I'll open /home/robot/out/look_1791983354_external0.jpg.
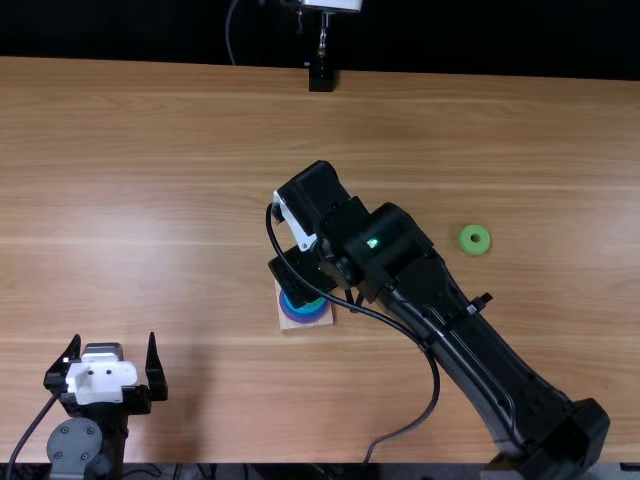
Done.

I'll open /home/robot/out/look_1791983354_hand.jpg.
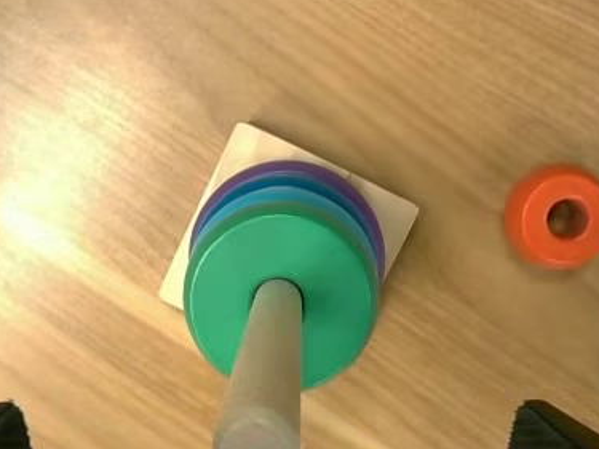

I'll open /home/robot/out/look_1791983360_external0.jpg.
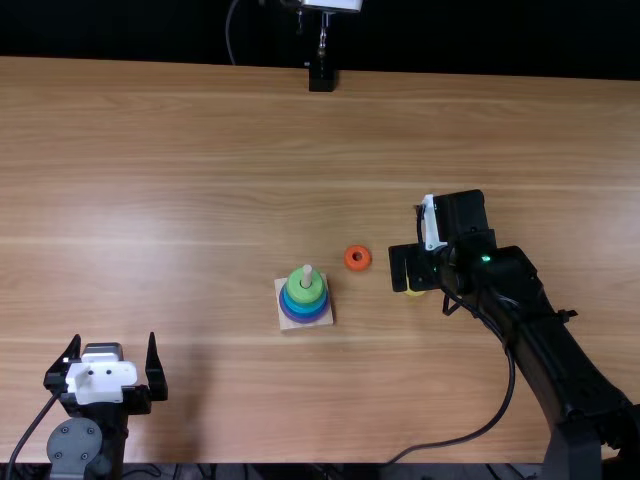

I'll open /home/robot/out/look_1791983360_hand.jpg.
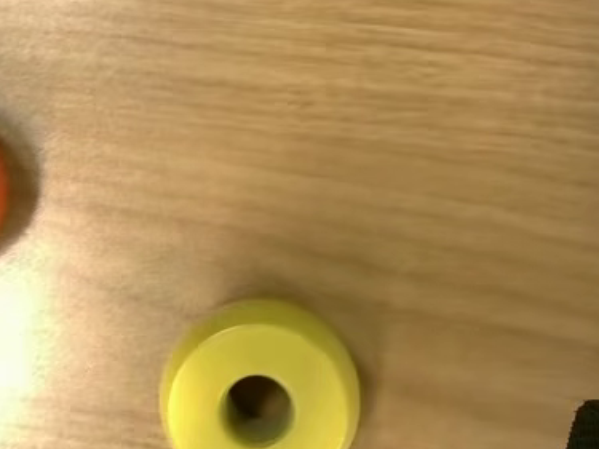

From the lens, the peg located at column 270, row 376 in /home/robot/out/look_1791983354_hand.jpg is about 11.3cm away.
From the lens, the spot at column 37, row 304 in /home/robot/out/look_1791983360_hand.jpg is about 16.3cm away.
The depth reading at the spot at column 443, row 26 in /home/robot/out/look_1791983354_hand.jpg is 26.8cm.
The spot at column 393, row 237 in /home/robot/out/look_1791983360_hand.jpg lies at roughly 16.4cm from the camera.
